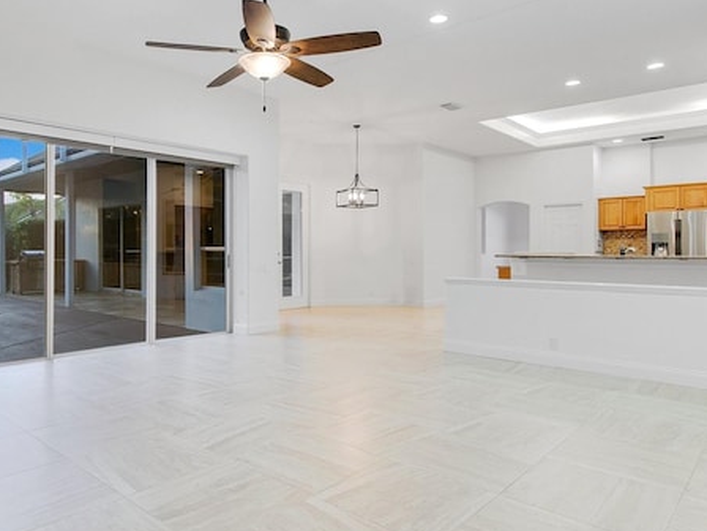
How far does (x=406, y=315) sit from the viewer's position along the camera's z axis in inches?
346

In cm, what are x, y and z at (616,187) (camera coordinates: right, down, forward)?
(475, -143, 1017)

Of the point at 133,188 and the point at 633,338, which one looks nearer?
the point at 633,338

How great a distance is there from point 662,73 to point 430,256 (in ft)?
15.5

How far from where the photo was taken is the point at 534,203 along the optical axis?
1063 centimetres

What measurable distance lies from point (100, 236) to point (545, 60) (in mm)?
5041

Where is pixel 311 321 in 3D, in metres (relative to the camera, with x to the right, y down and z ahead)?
(-0.66, 0.85, 7.99)

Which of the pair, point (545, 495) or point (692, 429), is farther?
point (692, 429)

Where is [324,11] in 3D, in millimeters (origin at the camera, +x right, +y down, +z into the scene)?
(-251, -2084, 4302)

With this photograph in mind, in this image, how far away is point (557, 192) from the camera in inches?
408

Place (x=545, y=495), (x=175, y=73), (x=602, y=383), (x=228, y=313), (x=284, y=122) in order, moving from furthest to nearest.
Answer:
(x=284, y=122), (x=228, y=313), (x=175, y=73), (x=602, y=383), (x=545, y=495)

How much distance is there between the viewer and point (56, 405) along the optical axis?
346cm

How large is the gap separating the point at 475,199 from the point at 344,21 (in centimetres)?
727

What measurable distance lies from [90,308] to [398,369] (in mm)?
3320

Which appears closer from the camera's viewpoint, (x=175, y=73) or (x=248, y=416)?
(x=248, y=416)

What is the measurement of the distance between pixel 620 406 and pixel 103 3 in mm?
4882

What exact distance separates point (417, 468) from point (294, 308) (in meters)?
7.24

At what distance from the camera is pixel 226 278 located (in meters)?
6.61

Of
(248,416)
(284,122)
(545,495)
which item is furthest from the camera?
(284,122)

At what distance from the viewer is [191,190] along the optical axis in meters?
6.32

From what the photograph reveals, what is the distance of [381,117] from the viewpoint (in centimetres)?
786

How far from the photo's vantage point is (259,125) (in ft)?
21.6

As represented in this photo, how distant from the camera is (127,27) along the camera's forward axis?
175 inches
